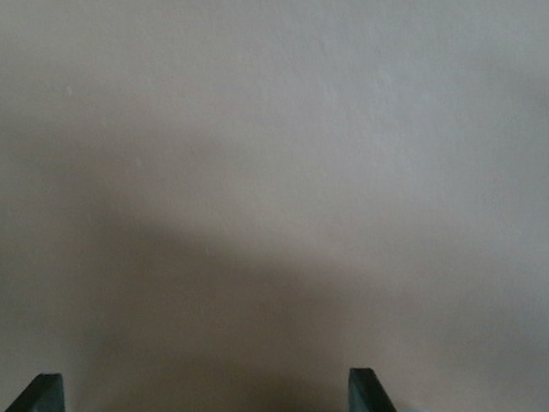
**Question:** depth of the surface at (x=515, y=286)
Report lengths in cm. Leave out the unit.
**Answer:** 37.0

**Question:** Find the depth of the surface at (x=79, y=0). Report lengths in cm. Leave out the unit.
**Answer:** 29.4

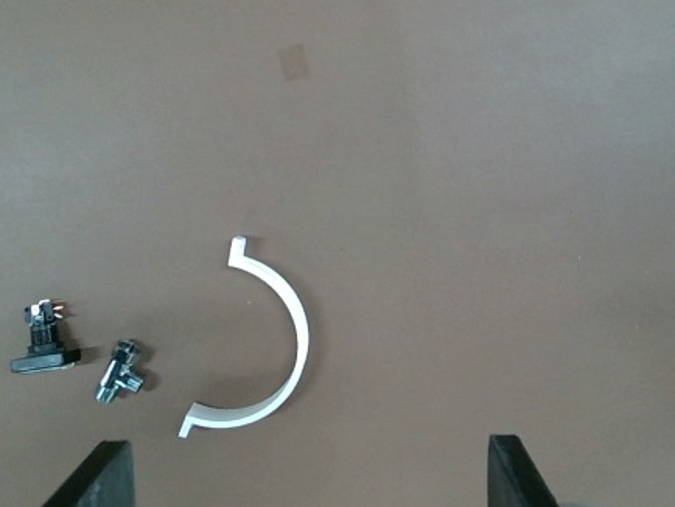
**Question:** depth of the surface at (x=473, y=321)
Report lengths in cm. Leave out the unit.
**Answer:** 56.1

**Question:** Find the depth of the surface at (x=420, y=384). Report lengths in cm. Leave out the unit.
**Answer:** 57.3

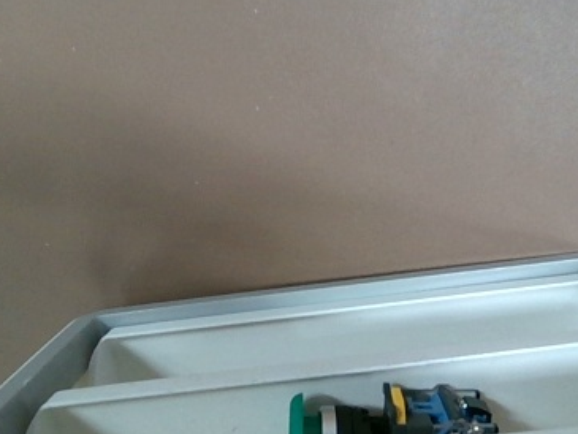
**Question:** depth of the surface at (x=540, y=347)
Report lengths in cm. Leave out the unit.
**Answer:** 23.3

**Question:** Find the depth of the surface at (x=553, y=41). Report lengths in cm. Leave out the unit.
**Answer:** 28.6

